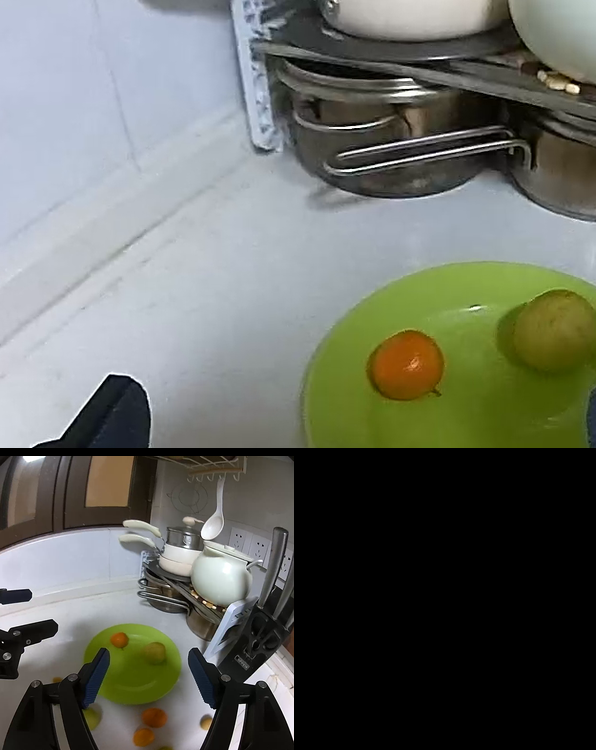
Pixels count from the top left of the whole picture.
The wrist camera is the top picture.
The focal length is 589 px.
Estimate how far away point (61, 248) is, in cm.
40.9
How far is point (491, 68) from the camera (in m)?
0.41
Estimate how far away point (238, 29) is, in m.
0.48
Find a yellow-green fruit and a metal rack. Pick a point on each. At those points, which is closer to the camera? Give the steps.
Yellow-green fruit: pixel (557, 330), depth ≈ 31.9 cm
Metal rack: pixel (471, 70), depth ≈ 40.8 cm
Comparison: 31.9 < 40.8
Answer: yellow-green fruit
